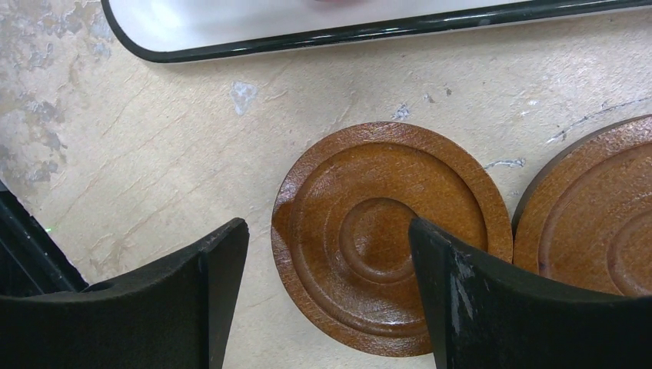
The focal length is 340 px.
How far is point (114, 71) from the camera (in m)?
0.205
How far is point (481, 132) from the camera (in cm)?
14.4
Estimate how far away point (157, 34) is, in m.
0.180
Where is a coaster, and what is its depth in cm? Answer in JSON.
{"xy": [386, 173], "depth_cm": 14.9}
